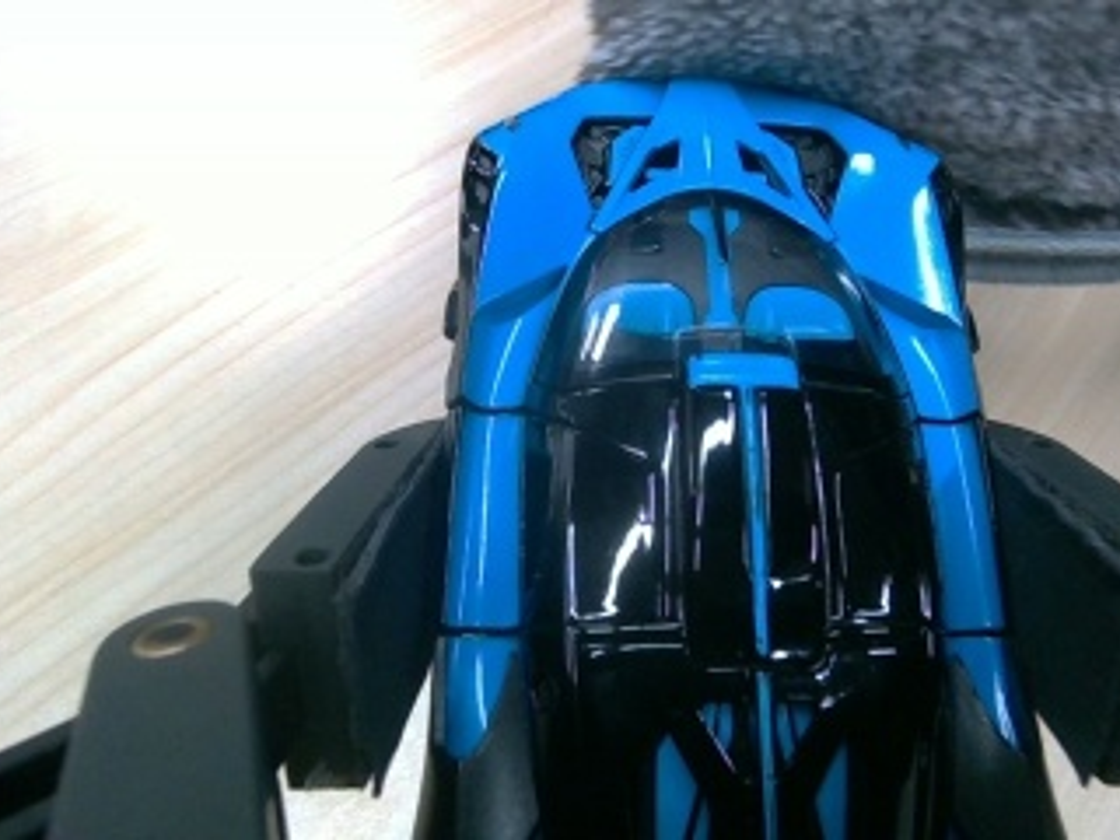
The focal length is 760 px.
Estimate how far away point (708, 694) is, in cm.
7.1
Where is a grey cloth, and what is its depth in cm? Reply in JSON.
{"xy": [1013, 82], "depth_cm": 11.5}
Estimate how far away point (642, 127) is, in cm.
9.6
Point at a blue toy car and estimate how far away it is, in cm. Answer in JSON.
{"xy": [726, 673], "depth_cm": 7.1}
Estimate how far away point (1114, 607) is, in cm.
6.4
